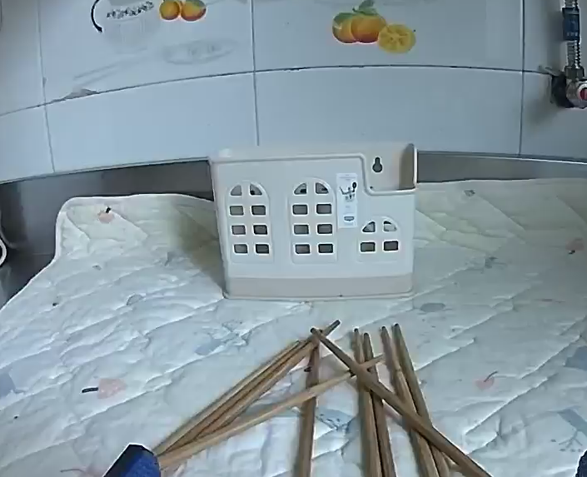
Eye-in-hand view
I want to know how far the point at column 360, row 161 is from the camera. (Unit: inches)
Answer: It's 17.9 in away.
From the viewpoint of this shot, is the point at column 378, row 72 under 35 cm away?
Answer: No
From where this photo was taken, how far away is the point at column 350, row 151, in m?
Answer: Somewhere near 0.513 m.
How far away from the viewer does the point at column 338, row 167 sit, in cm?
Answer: The depth is 45.7 cm.
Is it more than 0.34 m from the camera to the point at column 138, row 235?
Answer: Yes
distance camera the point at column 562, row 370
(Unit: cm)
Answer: Its depth is about 34.6 cm.
